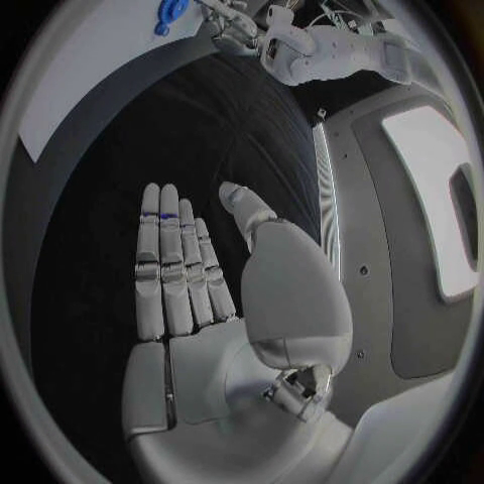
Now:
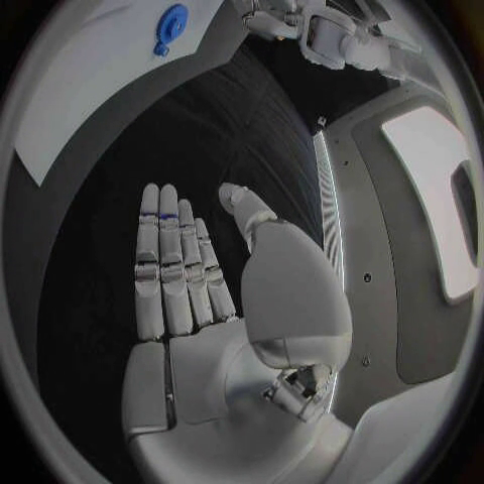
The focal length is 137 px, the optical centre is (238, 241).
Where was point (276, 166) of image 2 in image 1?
[275, 156]
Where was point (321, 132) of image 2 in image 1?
[321, 124]
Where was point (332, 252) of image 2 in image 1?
[329, 245]
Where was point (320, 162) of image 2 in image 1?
[318, 155]
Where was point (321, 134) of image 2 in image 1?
[320, 126]
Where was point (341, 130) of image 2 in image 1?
[341, 123]
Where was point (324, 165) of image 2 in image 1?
[322, 158]
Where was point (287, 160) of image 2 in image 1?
[286, 151]
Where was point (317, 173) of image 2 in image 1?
[315, 166]
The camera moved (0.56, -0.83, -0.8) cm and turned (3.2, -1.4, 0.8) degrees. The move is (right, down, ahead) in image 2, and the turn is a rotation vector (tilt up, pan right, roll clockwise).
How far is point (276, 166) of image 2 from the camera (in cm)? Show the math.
In image 1: (275, 156)
Lens distortion: too large to triangulate
Depth by eye: about 102.1 cm
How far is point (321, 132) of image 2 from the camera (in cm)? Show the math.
In image 1: (321, 124)
Lens distortion: too large to triangulate
Depth by eye: about 206.9 cm
